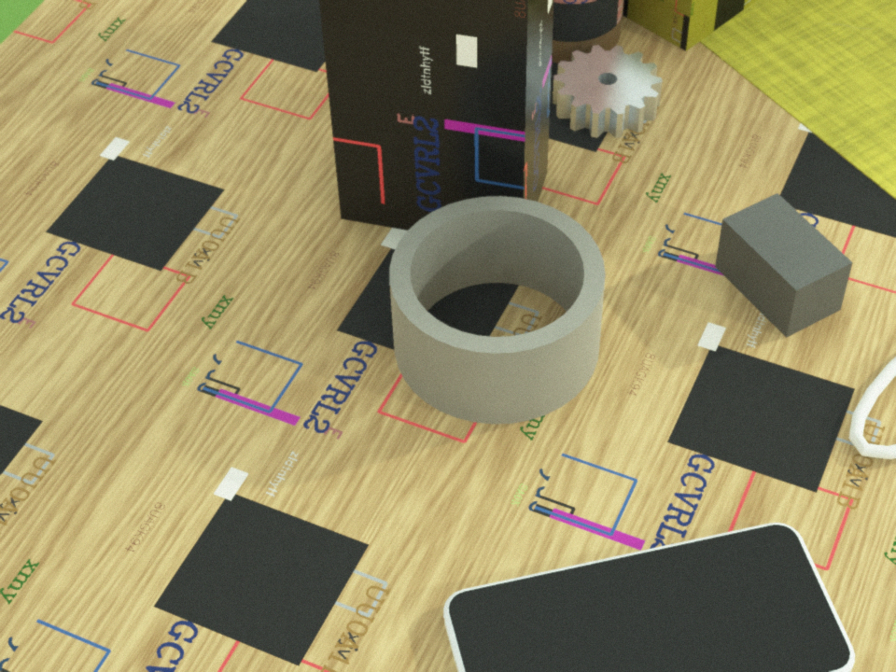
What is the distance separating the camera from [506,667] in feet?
1.986

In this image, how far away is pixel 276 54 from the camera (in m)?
0.865

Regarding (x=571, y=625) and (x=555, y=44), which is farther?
(x=555, y=44)

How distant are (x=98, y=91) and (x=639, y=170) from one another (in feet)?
0.960

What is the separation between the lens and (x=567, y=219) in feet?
2.323

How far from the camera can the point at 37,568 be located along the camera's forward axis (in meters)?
0.649

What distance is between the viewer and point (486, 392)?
677mm

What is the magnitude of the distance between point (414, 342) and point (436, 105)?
0.362 ft

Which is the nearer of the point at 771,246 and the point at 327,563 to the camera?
the point at 327,563

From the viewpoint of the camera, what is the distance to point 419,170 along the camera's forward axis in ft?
2.426

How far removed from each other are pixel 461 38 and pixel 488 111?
4.0 centimetres

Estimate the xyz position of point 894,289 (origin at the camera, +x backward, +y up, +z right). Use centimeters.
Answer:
(-74.1, 2.2, 21.0)

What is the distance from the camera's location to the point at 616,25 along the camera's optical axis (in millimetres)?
852

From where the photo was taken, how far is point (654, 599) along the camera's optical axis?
0.624 metres

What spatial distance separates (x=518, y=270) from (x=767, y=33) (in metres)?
0.234

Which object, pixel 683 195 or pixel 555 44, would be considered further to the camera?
pixel 555 44

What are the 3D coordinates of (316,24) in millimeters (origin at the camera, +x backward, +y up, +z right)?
(-881, 174, -73)
